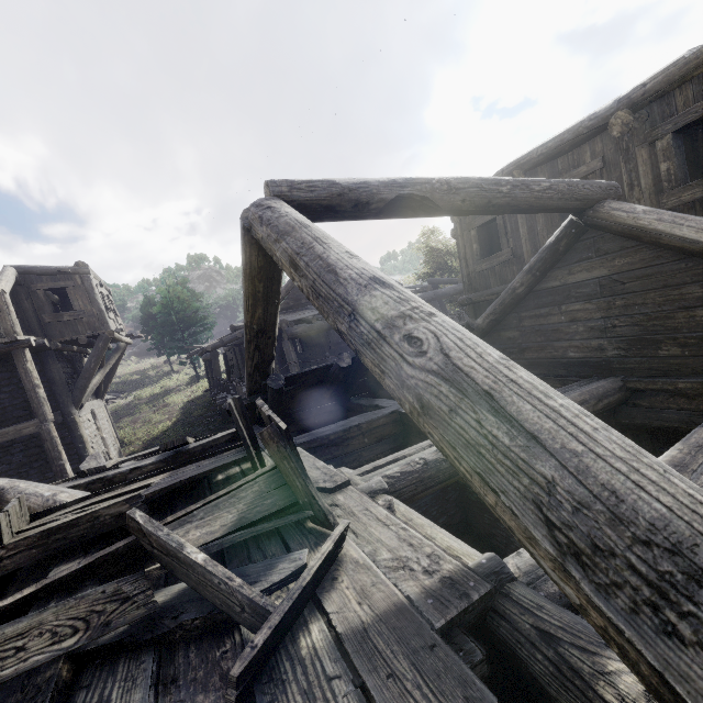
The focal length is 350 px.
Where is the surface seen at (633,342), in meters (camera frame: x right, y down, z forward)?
(3.94, -0.13, 4.92)

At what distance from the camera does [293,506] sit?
109 inches

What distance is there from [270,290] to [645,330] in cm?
500

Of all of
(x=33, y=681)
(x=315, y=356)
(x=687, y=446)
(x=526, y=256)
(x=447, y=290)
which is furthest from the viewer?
(x=447, y=290)

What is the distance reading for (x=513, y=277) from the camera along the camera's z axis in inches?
369

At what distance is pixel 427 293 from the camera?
62.1 feet

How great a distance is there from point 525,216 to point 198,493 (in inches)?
360

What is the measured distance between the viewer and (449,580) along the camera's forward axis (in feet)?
6.10

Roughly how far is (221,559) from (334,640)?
4.10 feet

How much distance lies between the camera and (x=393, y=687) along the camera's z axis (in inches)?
54.5

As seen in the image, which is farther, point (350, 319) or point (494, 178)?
point (494, 178)

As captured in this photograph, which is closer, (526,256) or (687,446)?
(687,446)

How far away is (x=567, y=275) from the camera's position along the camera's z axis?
5621 millimetres

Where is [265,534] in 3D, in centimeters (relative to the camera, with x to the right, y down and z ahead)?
(-64, 135, 260)

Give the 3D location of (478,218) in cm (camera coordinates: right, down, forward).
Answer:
(357, -375, 988)

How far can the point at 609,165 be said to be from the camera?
6.97m

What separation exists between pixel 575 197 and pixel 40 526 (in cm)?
716

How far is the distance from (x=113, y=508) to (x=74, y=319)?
14.4 meters

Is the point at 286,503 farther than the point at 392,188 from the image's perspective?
No

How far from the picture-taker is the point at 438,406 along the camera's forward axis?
1.26m

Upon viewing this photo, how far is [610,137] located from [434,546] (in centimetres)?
846

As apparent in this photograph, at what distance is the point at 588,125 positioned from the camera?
7.08 m

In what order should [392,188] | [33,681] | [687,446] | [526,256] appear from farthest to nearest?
1. [526,256]
2. [392,188]
3. [687,446]
4. [33,681]
